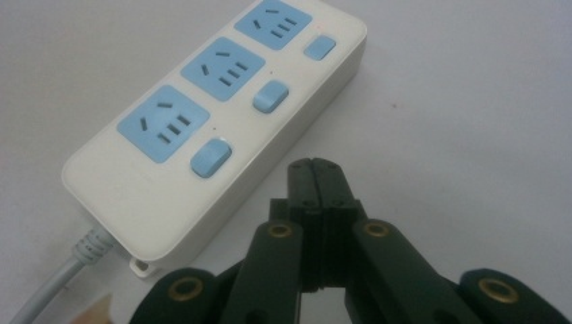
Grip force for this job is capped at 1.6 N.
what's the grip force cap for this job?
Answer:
The grip force is capped at 1.6 N.
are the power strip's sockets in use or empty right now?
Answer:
All the sockets in view are empty.
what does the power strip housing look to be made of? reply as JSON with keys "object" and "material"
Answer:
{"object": "power strip housing", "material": "plastic"}
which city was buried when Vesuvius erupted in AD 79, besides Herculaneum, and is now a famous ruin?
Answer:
Pompeii was buried by that eruption.
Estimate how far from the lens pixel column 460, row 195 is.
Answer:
Around 6.0 inches
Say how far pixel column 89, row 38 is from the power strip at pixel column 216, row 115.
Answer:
Around 5.7 inches
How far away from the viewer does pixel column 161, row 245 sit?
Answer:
Around 4.6 inches
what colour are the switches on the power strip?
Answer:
The switches are light blue.
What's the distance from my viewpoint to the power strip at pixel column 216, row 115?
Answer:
Around 5.6 inches
